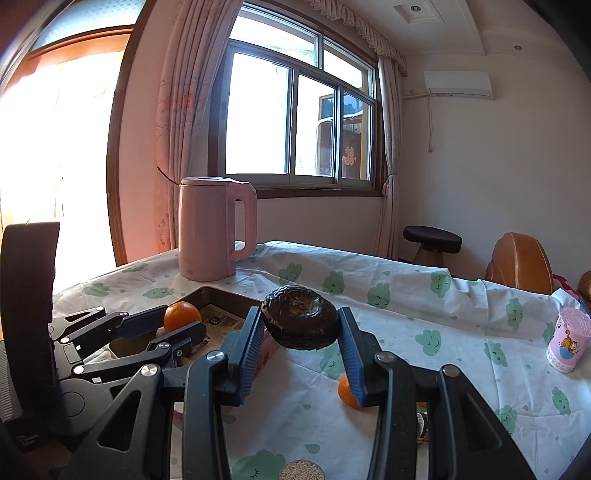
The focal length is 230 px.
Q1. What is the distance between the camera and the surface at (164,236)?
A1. The camera is 94.8 centimeters from the surface at (164,236).

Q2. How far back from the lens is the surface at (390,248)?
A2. Estimated at 232.8 centimeters.

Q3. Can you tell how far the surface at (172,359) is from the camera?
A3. The camera is 11.7 centimeters from the surface at (172,359).

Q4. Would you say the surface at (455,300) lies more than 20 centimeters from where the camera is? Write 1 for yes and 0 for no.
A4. 1

